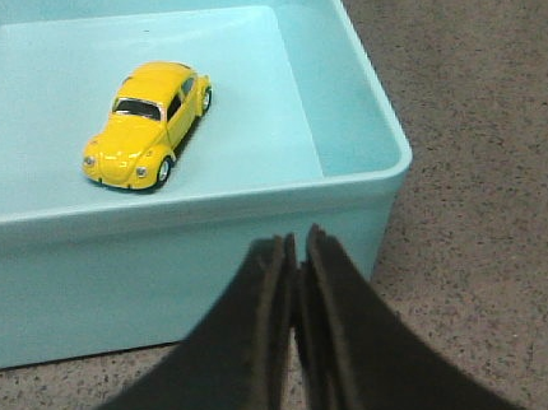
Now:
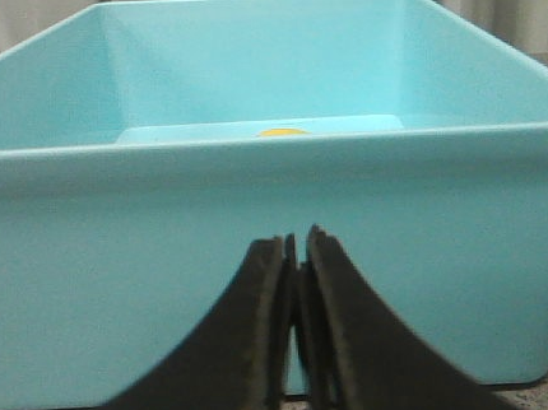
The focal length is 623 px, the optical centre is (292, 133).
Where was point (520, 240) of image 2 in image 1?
hidden
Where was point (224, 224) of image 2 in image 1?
[99, 259]
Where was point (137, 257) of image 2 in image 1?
[27, 285]
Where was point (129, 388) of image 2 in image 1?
on the gripper
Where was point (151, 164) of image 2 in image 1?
[28, 232]
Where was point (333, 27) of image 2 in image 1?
out of view
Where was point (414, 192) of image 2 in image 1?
[253, 227]
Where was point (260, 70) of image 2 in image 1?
out of view
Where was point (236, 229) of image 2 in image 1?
[109, 261]
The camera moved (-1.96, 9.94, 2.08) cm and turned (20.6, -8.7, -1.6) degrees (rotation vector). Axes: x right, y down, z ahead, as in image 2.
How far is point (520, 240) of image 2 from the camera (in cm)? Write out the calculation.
In image 1: hidden, so can't triangulate
Depth by eye: about 19.8 cm
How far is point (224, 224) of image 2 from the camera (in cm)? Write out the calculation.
In image 1: (99, 259)
Lens distortion: small
Without the rotation = (99, 259) rotated by (-20.6, 8.7, 1.6) degrees = (172, 507)
Parallax in y = 507 - 224 = 283 px
Pixels from centre = 507 - 133 = 374 px
Depth = (focal length * move down - pixels from centre * move ahead) / parallax = (623 * 9.94 - 374 * 2.08) / 283 = (6192.62 - 777.92) / 283 = 5414.7 / 283 = 19.1 cm
